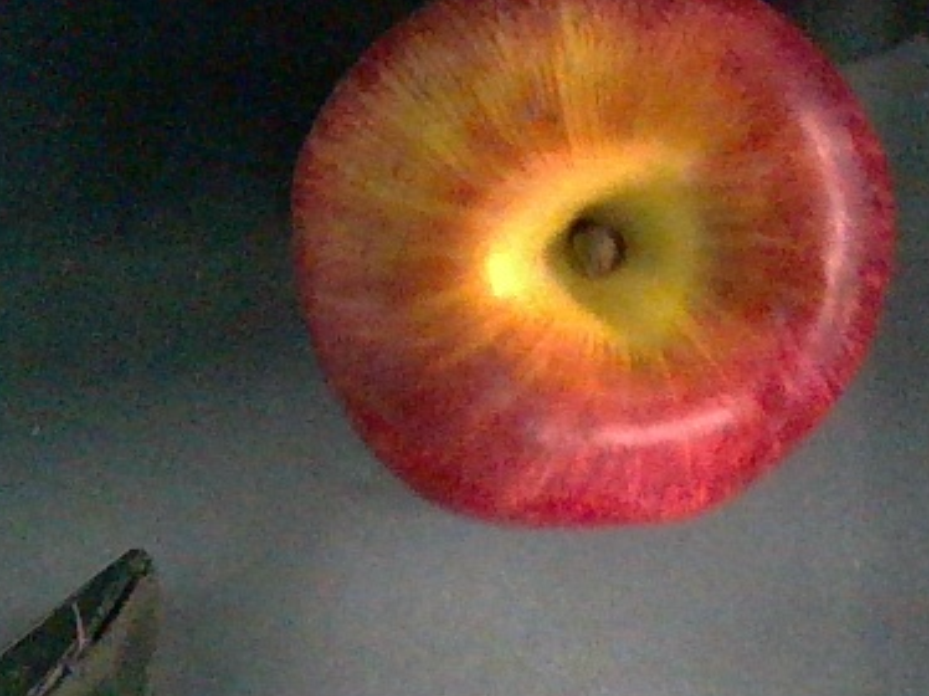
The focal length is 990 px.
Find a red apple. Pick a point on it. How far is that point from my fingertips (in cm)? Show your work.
Where the fingertips would meet: pixel (562, 595), depth ≈ 10.0 cm
Red apple: pixel (592, 197), depth ≈ 11.1 cm
Ahead = object depth − fingertip depth = 11.1 − 10.0 = 1.1 cm
Right of the fingertips ≈ 0.4 cm
Down from the fingertips ≈ -4.2 cm
Distance = √(ahead² + right² + down²) = √(1.1² + 0.4² + (-4.2)²) = 4.4 cm
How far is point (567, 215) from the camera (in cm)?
11.2
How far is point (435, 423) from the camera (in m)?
0.114
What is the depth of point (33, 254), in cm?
16.7
